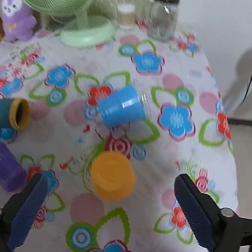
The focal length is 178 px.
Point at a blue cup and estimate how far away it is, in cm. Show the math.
Location: (121, 109)
Edge pixels: (100, 116), (141, 100)
Size in the image = sqrt((141 - 100)^2 + (116 - 100)^2) = 44 px
Physical size: about 7.4 cm
Depth = focal length * physical size / size in the image = 178 * 7.4 / 44 = 29.9 cm
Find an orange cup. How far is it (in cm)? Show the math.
Location: (112, 175)
Edge pixels: (91, 181), (133, 169)
Size in the image = sqrt((133 - 91)^2 + (181 - 169)^2) = 44 px
Physical size: about 5.6 cm
Depth = focal length * physical size / size in the image = 178 * 5.6 / 44 = 22.7 cm
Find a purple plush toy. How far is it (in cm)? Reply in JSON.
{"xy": [17, 16], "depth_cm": 43.0}
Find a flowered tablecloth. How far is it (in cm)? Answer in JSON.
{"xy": [172, 92], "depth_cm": 37.5}
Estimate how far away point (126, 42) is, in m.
0.465
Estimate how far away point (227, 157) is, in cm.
29.8
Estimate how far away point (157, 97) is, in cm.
37.0
